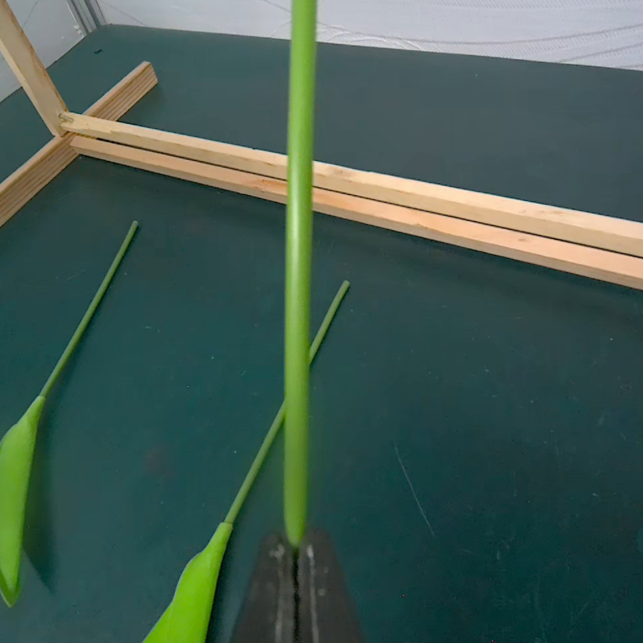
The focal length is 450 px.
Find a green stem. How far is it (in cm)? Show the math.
Position in the image: (100, 292)
Opposite edges: (42, 398), (138, 222)
Size in the image = √((138 - 42)² + (398 - 222)²) = 200 px
Actual size ≈ 16.0 cm
Distance = focal length · actual size / size in the image = 450 · 16.0 / 200 = 36.0 cm
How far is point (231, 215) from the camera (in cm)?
39.1
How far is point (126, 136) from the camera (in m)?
0.425
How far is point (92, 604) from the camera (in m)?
0.227
